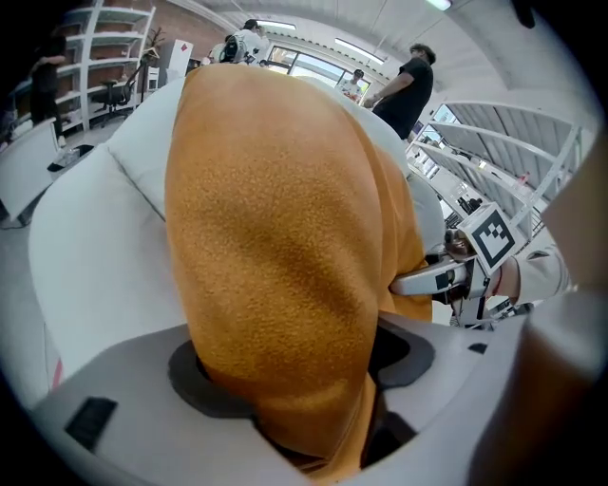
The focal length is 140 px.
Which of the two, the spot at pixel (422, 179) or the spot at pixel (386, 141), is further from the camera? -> Ranking the spot at pixel (422, 179) and the spot at pixel (386, 141) by depth, the farther comes out as the spot at pixel (422, 179).
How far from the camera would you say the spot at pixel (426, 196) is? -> The scene depth at the spot at pixel (426, 196) is 13.4 in.
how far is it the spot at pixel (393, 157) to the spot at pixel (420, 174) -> Measured point to point, the spot at pixel (393, 157) and the spot at pixel (420, 174) are 66.2 in apart.
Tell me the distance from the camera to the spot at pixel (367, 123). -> The scene depth at the spot at pixel (367, 123) is 10.9 in.
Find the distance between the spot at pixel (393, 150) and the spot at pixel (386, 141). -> In the real scene, the spot at pixel (393, 150) and the spot at pixel (386, 141) are separated by 1.3 in, point to point.
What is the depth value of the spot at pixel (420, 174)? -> From where the picture was taken, the spot at pixel (420, 174) is about 53.5 in away.
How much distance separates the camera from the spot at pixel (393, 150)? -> The estimated depth of the spot at pixel (393, 150) from the camera is 12.1 in.
